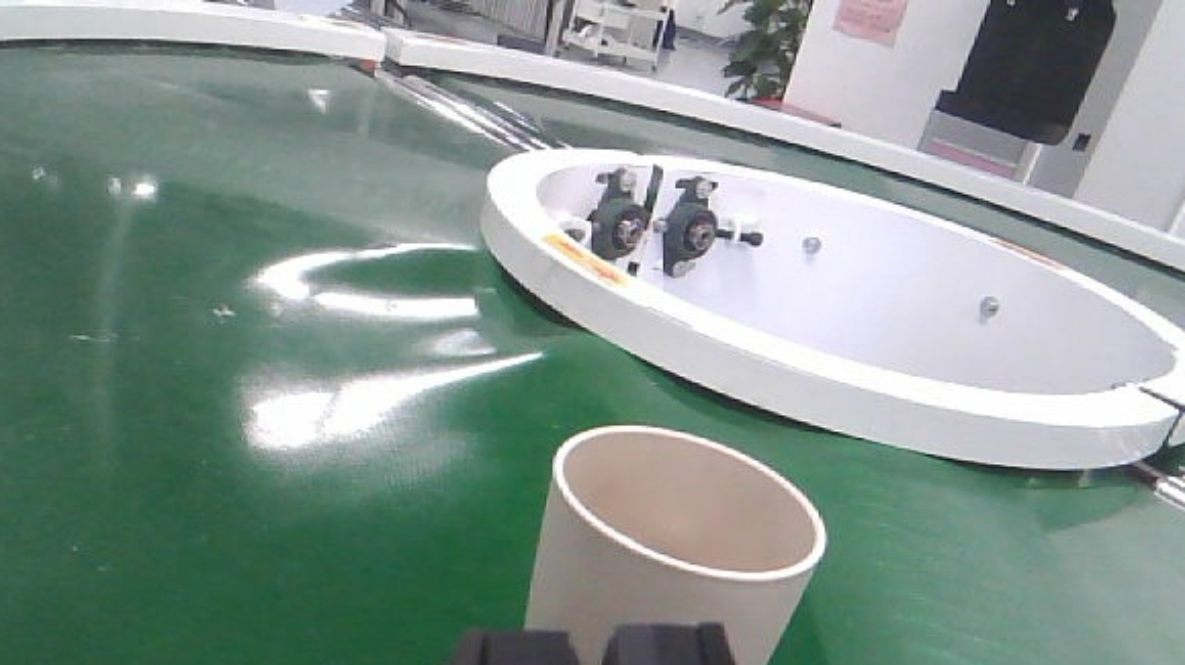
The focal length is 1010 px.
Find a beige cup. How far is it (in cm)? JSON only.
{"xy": [666, 526], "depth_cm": 32.4}
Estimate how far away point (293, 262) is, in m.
0.640
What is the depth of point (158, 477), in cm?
40.2
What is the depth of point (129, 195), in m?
0.675
